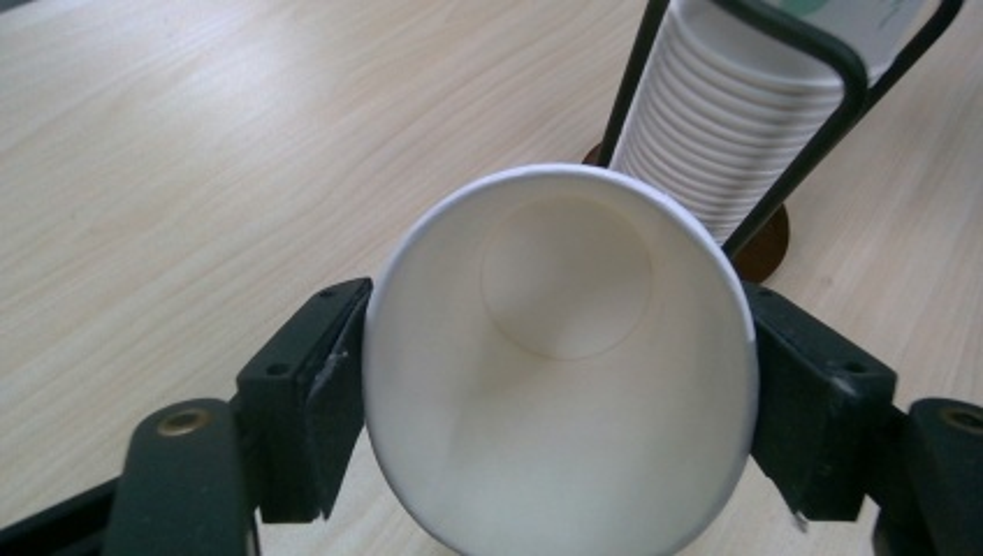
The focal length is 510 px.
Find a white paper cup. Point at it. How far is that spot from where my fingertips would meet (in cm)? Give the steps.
Where the fingertips would meet: pixel (534, 311), depth ≈ 11.4 cm
White paper cup: pixel (562, 367), depth ≈ 11.6 cm
Ahead = object depth − fingertip depth = 11.6 − 11.4 = 0.2 cm
Right of the fingertips ≈ 0.7 cm
Down from the fingertips ≈ 1.3 cm
Distance = √(ahead² + right² + down²) = √(0.2² + 0.7² + 1.3²) = 1.5 cm
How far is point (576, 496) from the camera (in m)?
0.090
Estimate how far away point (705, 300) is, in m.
0.085
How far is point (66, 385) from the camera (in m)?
0.197
